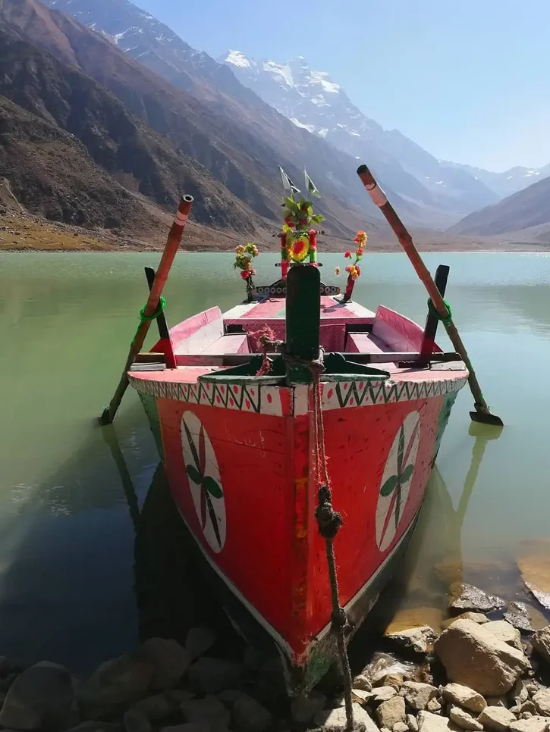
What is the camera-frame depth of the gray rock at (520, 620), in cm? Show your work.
Edges: (506, 604), (536, 628)
True size parallel to the image plane ≈ 33.0 cm
Size in pixels = √((536 − 506)² + (628 − 604)²) = 38 px
Focal length ≈ 590 px
Distance = focal length × true size / size in pixels = 590 × 33.0 / 38 = 512.4 cm
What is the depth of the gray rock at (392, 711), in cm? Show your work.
Edges: (392, 697), (392, 730)
True size parallel to the image plane ≈ 21.4 cm
Size in pixels = 730 − 697 = 33 px
Distance = focal length × true size / size in pixels = 590 × 21.4 / 33 = 382.6 cm
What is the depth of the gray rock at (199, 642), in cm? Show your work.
Edges: (195, 627), (195, 659)
True size parallel to the image plane ≈ 25.0 cm
Size in pixels = 659 − 627 = 32 px
Distance = focal length × true size / size in pixels = 590 × 25.0 / 32 = 460.9 cm
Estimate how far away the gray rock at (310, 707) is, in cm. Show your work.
Edges: (290, 706), (325, 706)
True size parallel to the image plane ≈ 24.0 cm
Size in pixels = 325 − 290 = 35 px
Distance = focal length × true size / size in pixels = 590 × 24.0 / 35 = 404.6 cm
